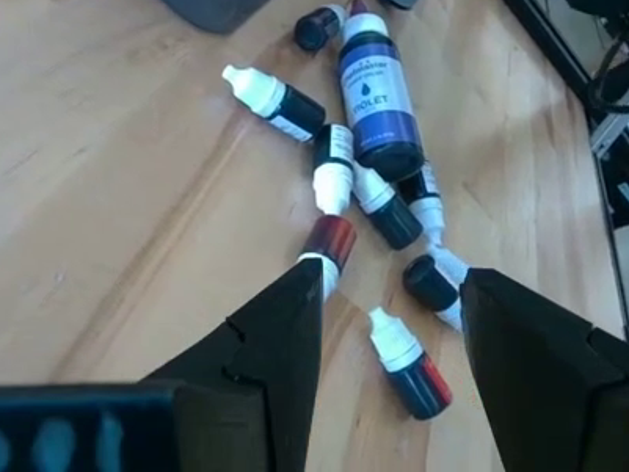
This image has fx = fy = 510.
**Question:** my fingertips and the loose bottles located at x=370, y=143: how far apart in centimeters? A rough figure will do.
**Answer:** 14cm

